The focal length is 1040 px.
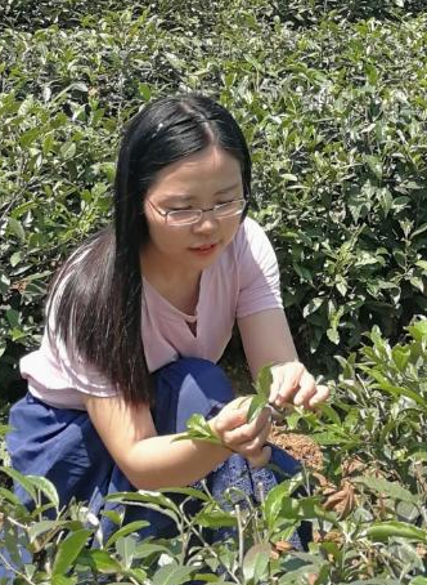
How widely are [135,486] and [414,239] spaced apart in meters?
1.73

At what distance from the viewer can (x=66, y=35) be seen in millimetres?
4500

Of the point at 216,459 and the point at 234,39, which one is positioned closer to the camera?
the point at 216,459

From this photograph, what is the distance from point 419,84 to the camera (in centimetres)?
382

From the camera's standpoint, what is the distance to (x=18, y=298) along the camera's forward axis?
2.79m

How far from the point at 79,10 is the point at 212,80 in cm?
162

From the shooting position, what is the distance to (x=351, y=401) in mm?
2084

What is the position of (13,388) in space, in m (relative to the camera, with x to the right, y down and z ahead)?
(-0.55, 0.27, 2.86)

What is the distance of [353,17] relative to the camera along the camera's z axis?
233 inches

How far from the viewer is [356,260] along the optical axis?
121 inches

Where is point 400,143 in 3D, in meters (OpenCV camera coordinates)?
(0.60, -0.48, 3.34)

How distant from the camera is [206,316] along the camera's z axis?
2.09m

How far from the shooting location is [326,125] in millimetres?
3460

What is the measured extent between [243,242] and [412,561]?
101 centimetres

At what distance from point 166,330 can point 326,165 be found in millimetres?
1300

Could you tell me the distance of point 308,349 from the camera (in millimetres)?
3226

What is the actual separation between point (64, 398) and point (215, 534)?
48cm

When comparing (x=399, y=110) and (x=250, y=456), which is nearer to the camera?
(x=250, y=456)

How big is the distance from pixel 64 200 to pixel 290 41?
73.0 inches

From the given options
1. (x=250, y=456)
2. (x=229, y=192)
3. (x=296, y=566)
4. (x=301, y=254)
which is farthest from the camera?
(x=301, y=254)

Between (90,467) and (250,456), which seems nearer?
(250,456)

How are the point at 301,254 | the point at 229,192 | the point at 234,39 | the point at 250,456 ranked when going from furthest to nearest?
the point at 234,39
the point at 301,254
the point at 229,192
the point at 250,456

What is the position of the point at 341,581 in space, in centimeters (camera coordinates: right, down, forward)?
(16, 35, 126)
